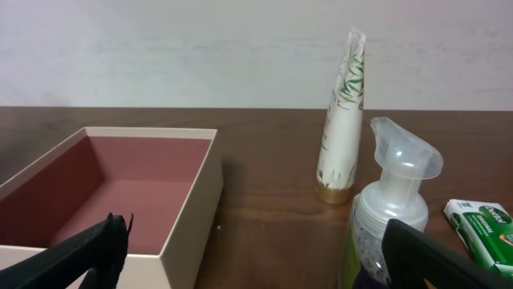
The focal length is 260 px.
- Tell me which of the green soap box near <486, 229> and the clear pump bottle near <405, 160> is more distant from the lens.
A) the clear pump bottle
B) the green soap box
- B
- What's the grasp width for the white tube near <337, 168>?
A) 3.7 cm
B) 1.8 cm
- A
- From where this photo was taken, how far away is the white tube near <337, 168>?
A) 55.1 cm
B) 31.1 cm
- B
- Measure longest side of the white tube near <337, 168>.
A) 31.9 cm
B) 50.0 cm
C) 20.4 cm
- C
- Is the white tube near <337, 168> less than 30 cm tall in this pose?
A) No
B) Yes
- B
